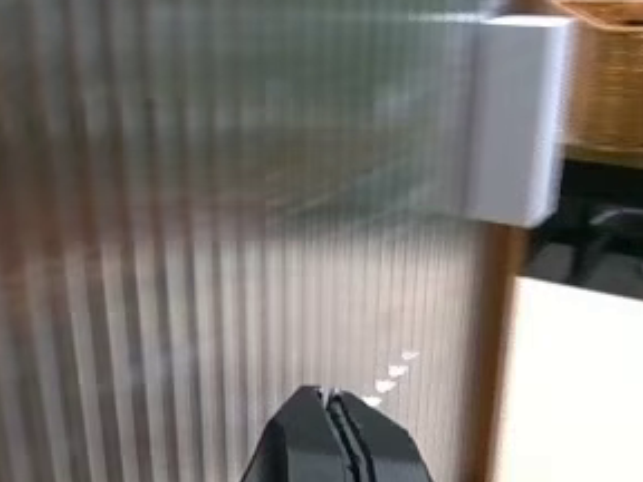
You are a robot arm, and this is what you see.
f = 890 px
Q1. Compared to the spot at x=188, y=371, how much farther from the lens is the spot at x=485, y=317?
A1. 15.8 cm

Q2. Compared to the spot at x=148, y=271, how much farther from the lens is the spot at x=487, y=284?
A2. 16.8 cm

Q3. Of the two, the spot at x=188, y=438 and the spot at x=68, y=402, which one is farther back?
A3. The spot at x=188, y=438

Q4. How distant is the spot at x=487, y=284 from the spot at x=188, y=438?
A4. 17.4 cm

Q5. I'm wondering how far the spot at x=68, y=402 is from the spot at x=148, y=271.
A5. 2.7 cm

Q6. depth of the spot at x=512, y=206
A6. 27.4 cm

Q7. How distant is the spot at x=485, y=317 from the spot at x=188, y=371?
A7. 18.0 cm

